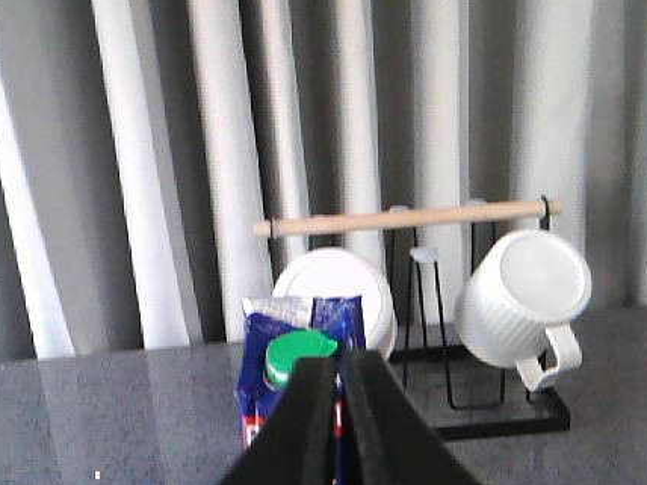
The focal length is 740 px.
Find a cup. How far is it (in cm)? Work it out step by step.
Position in the image: (529, 286)
Endpoints: (476, 270), (572, 331)
Span in pixels = √((572 − 476)² + (331 − 270)²) = 114 px
Real span ≈ 7.9 cm
Depth = focal length × real span / span in pixels = 740 × 7.9 / 114 = 51.3 cm
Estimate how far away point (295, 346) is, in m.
0.351
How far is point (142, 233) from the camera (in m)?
0.710
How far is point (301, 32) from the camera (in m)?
0.680
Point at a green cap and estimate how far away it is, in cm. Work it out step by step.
Position in the image: (301, 343)
Endpoints: (264, 372), (322, 333)
Span in pixels = √((322 − 264)² + (372 − 333)²) = 70 px
Real span ≈ 3.3 cm
Depth = focal length × real span / span in pixels = 740 × 3.3 / 70 = 34.9 cm
